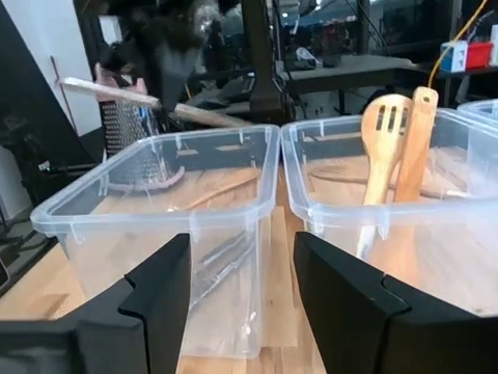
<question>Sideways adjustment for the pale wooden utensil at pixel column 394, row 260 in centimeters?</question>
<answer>Something like 10.4 centimeters right.</answer>
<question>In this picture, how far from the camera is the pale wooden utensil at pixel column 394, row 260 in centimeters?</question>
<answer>Estimated at 21.0 centimeters.</answer>
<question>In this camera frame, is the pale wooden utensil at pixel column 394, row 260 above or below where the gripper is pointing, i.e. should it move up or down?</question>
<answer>It's down.</answer>
